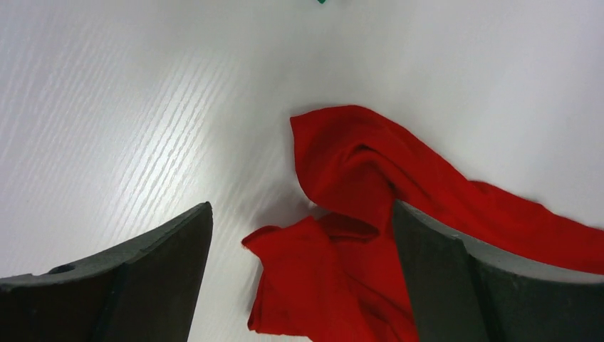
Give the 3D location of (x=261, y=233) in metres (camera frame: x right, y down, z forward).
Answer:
(-0.031, 0.041, 0.208)

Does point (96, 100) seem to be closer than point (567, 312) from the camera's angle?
No

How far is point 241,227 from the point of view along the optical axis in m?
0.230

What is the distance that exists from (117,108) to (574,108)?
352 mm

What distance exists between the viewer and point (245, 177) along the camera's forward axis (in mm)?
221

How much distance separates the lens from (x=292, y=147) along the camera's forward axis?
0.222 m

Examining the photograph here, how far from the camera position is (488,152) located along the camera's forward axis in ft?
0.829

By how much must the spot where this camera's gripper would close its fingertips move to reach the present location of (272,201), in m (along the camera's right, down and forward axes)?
(-0.024, 0.004, 0.080)

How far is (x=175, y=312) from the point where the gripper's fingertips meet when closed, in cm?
6.9

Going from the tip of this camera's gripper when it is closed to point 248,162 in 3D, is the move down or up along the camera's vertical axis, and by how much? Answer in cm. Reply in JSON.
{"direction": "up", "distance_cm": 2.5}

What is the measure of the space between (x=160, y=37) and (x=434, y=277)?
199 millimetres

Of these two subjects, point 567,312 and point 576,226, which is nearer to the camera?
point 567,312

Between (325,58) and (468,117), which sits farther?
(468,117)

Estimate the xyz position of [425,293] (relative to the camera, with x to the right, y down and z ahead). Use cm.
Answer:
(4.2, 4.3, 10.9)

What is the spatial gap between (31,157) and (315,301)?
0.213 m

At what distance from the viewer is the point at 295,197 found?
0.232 meters

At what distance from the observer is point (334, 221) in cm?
22.0

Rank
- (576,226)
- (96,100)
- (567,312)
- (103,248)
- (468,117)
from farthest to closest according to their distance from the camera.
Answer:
(576,226)
(468,117)
(103,248)
(96,100)
(567,312)

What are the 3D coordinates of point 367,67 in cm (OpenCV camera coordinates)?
(4.3, -7.4, 21.8)

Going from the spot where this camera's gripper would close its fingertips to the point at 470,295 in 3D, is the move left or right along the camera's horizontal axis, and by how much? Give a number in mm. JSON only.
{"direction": "right", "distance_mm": 45}

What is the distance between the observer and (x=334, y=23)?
206mm

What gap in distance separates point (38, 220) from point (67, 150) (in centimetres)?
5.2

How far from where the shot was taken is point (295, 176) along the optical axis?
22.8cm

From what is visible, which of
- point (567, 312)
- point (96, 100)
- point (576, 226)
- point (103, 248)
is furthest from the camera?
point (576, 226)

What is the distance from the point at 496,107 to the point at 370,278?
0.567ft

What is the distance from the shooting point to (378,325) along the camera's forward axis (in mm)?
263

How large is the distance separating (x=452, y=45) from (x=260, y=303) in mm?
242
